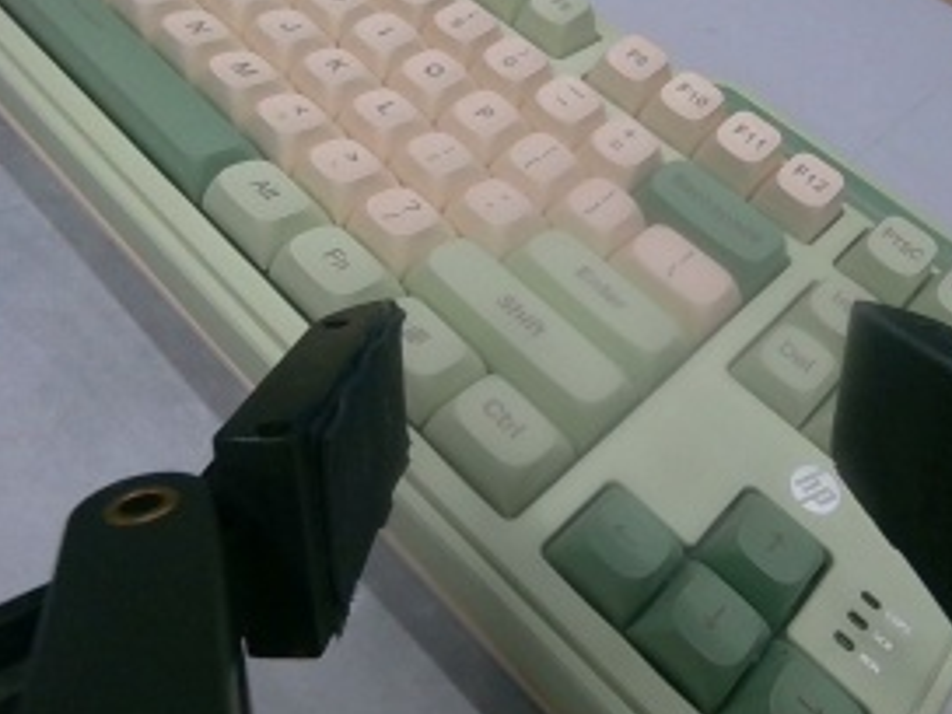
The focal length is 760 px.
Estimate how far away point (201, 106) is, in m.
0.17
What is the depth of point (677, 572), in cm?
13.0
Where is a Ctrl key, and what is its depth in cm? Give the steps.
Position in the image: (495, 435)
Endpoints: (455, 399), (544, 488)
Span in pixels = √((544 - 455)² + (488 - 399)²) = 126 px
True span ≈ 2.2 cm
Depth = focal length · true span / span in pixels = 760 · 2.2 / 126 = 13.3 cm
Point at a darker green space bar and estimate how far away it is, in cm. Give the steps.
Position in the image: (159, 110)
Endpoints: (66, 68), (118, 16)
Span in pixels = √((118 - 66)² + (68 - 16)²) = 74 px
True span ≈ 1.7 cm
Depth = focal length · true span / span in pixels = 760 · 1.7 / 74 = 17.5 cm
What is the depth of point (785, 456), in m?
0.15
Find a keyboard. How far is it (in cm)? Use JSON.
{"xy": [348, 113], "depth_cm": 17.8}
